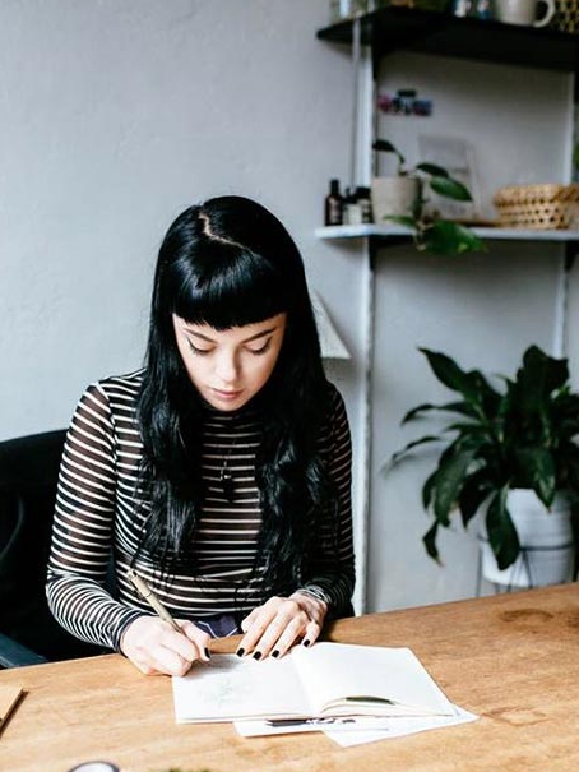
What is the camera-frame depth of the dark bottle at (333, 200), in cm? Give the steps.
Edges: (333, 178), (333, 226)
Physical span parallel to the image plane ~ 13.0 cm
Span in pixels = 226 - 178 = 48 px
Focal length ~ 1010 px
Depth = focal length * physical span / span in pixels = 1010 * 13.0 / 48 = 273.5 cm
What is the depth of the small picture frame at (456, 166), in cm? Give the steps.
Edges: (445, 134), (459, 221)
Physical span parallel to the image plane ~ 25.7 cm
Span in pixels = sqrt((459 - 445)**2 + (221 - 134)**2) = 88 px
Depth = focal length * physical span / span in pixels = 1010 * 25.7 / 88 = 295.0 cm
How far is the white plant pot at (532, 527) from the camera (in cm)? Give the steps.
Edges: (526, 490), (526, 588)
Physical span parallel to the image plane ~ 27.7 cm
Span in pixels = 588 - 490 = 98 px
Depth = focal length * physical span / span in pixels = 1010 * 27.7 / 98 = 285.5 cm
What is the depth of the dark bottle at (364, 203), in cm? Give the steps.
Edges: (362, 187), (366, 224)
Physical span parallel to the image plane ~ 10.0 cm
Span in pixels = sqrt((366 - 362)**2 + (224 - 187)**2) = 37 px
Depth = focal length * physical span / span in pixels = 1010 * 10.0 / 37 = 273.0 cm
